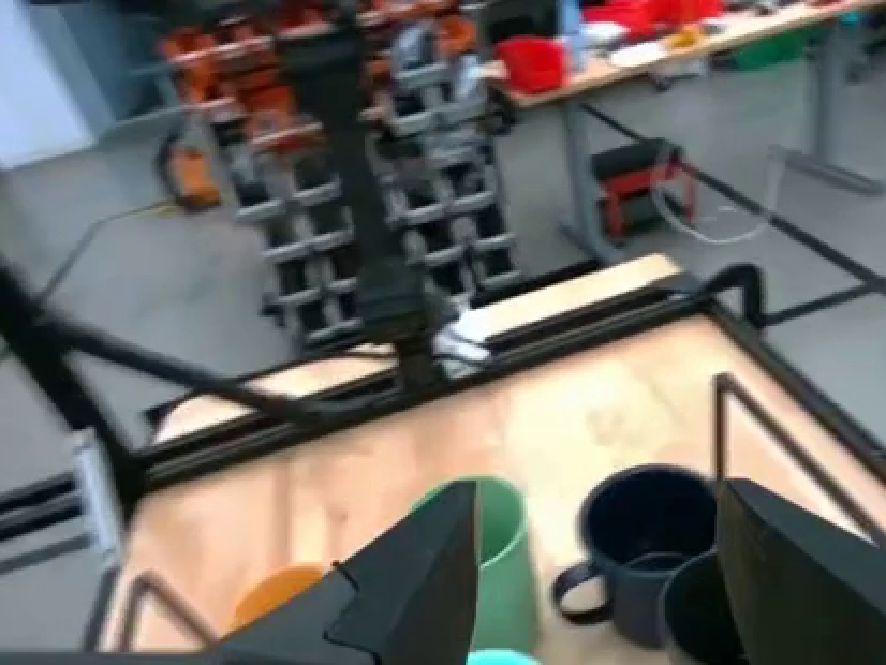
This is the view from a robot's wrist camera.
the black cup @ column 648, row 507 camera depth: 0.511 m
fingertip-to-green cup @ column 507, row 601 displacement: 0.026 m to the left / 0.225 m down / 0.269 m forward
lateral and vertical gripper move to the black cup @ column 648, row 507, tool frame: 0.076 m to the right / 0.205 m down
